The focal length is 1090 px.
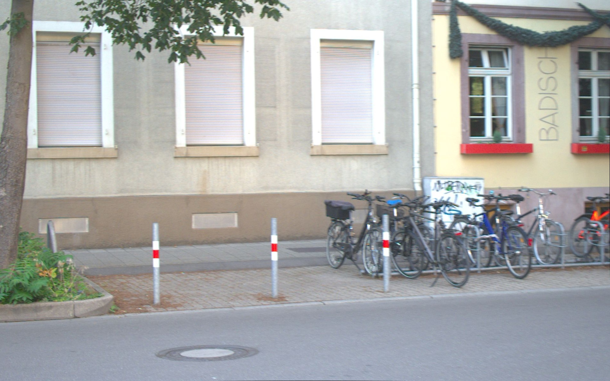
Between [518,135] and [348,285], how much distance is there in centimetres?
827

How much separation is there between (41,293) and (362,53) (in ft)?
32.6

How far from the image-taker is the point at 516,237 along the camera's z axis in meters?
15.0

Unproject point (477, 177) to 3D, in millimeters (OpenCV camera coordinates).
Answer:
(3271, -166, 20328)

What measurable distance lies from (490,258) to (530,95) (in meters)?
6.40

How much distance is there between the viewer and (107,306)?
1199 centimetres

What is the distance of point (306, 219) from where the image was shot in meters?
19.6

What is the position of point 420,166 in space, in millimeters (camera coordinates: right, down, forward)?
(2207, -375, 20374)

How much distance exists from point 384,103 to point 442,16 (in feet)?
6.51

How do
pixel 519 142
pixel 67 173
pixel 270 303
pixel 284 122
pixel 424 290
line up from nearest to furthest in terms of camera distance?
pixel 270 303 → pixel 424 290 → pixel 67 173 → pixel 284 122 → pixel 519 142

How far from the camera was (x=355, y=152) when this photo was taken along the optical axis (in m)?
19.9

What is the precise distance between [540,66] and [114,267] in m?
9.66

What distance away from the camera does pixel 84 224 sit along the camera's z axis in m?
18.3

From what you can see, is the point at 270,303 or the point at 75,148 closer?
the point at 270,303

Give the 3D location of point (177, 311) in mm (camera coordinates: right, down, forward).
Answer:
(-1409, 1400, 12235)

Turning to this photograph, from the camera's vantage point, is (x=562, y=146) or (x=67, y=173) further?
(x=562, y=146)

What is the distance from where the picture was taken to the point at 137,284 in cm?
1466

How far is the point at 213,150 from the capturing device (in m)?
19.0

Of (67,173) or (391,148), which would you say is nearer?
(67,173)

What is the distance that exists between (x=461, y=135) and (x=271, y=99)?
12.6 feet

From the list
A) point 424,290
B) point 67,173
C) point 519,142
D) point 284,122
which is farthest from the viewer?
point 519,142

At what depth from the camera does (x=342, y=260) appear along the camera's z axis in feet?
54.3

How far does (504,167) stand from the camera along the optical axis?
21.0 m
